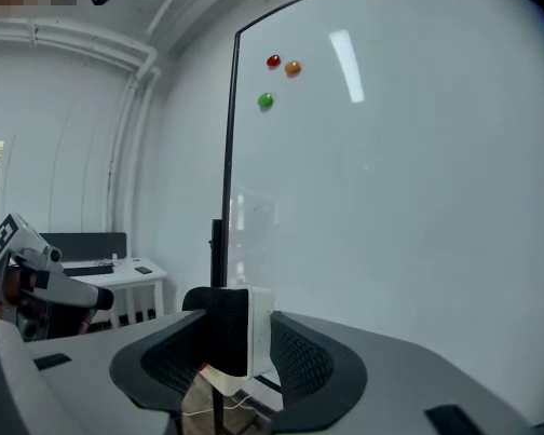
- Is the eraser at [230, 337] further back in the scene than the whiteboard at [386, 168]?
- no
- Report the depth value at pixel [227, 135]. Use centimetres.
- 32.7cm
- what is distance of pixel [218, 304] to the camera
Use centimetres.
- 9.3cm
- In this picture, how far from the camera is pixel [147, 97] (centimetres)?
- 123.9cm
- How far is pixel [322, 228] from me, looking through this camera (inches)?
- 8.5in
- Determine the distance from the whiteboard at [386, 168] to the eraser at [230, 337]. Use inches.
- 9.0in
